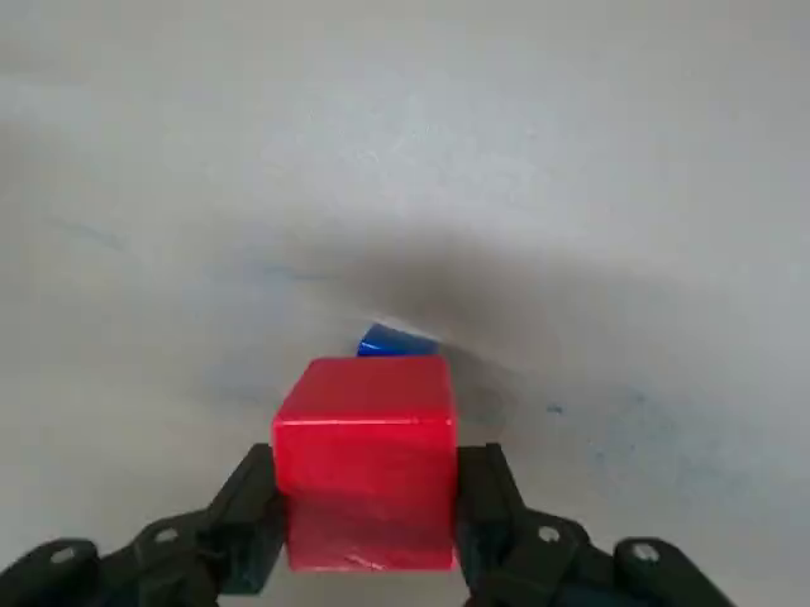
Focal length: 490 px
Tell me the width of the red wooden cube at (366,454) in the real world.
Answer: Probably around 43 mm.
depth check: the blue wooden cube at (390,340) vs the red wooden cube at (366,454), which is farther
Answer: the blue wooden cube
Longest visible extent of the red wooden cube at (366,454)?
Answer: It's about 61 mm long.
